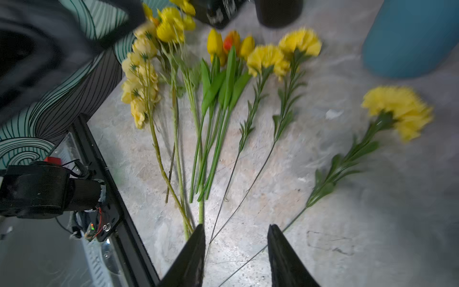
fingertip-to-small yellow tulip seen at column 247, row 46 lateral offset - right by 0.026 meters
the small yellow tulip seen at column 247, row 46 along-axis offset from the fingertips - 0.323 meters
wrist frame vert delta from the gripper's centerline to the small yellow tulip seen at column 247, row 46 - up by 0.105 meters
